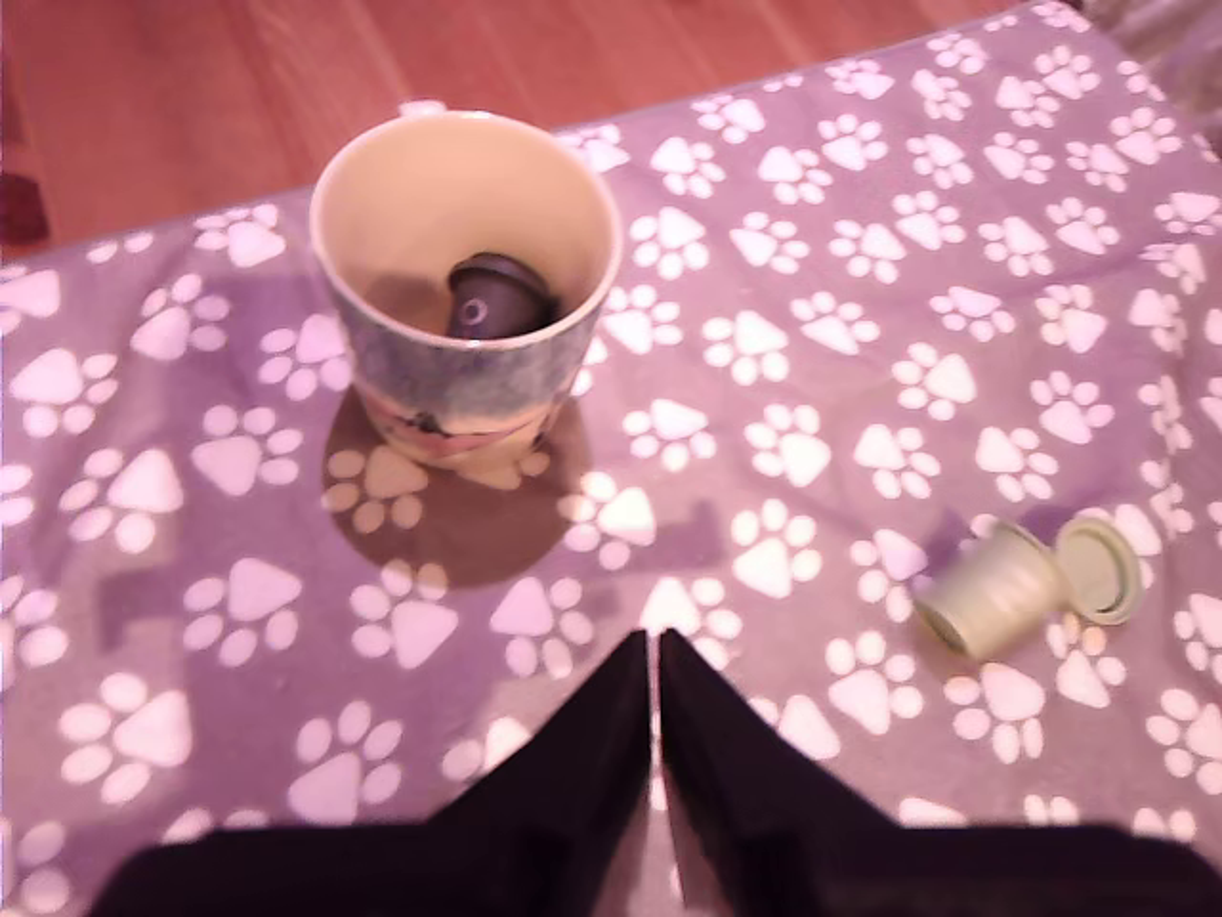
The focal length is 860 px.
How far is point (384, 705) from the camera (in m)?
0.24
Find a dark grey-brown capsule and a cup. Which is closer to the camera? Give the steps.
Dark grey-brown capsule: at (501, 295), depth ≈ 27.4 cm
Cup: at (449, 392), depth ≈ 23.4 cm
Comparison: 23.4 < 27.4
Closer to the camera: cup
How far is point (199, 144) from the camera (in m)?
0.33
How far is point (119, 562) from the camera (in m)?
0.25
